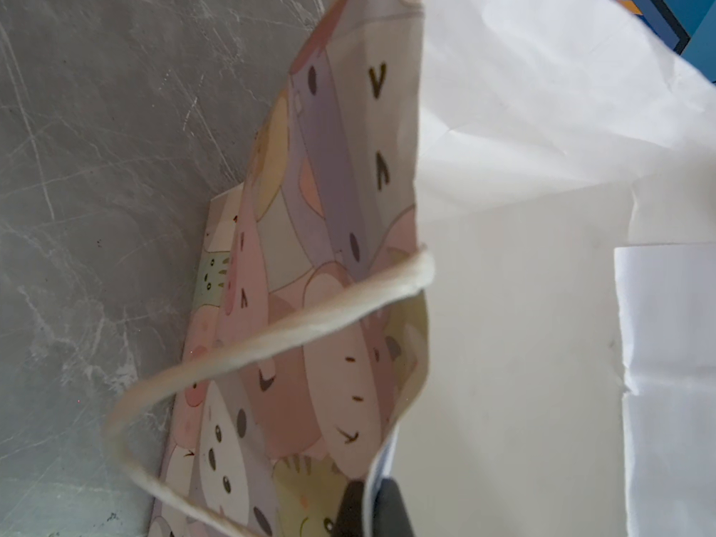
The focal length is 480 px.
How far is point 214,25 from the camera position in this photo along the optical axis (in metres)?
0.316

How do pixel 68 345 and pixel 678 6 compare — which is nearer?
pixel 68 345

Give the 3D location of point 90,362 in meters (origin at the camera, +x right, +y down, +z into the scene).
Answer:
(-0.145, 0.047, 0.269)

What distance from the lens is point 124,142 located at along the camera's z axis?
11.12 inches

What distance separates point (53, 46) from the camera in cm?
26.5

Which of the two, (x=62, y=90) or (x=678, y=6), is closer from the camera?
(x=62, y=90)

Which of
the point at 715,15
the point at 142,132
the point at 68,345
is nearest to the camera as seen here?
the point at 68,345

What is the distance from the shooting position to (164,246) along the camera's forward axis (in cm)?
29.2

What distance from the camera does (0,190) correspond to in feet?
0.823

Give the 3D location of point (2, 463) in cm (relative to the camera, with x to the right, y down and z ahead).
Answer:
(-17.4, 8.8, 24.8)

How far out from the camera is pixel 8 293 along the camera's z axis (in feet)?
0.825

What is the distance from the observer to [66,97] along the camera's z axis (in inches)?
10.54

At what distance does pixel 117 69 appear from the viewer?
0.282 metres

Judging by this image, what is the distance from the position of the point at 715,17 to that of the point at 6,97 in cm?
69.2

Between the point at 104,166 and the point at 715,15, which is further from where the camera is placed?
the point at 715,15

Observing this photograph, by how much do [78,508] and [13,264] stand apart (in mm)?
123

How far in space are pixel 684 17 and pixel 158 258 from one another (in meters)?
0.630

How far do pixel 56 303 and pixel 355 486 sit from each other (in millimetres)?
234

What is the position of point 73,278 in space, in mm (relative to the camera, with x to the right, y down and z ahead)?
(-154, 4, 266)

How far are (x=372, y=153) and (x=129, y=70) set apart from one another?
256 millimetres

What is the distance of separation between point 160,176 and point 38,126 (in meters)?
0.065

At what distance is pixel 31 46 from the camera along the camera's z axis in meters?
0.260

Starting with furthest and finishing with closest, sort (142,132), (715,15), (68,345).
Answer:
1. (715,15)
2. (142,132)
3. (68,345)
